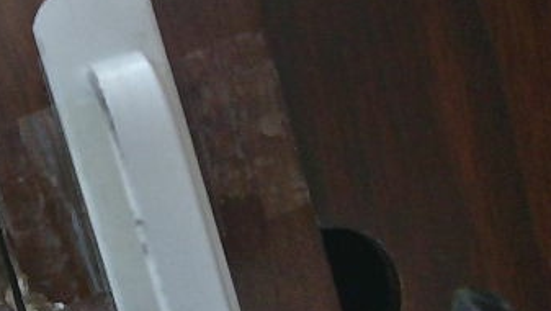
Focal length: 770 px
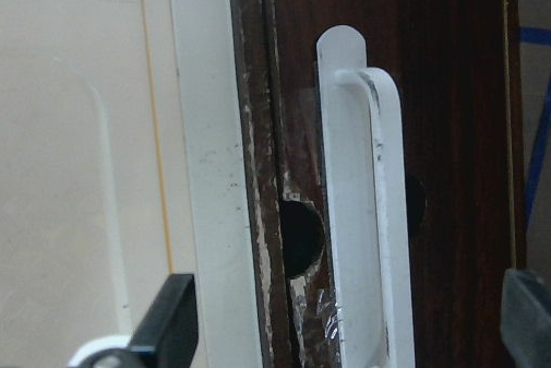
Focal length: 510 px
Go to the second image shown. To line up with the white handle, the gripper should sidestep right.
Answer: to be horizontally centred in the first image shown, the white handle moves right.
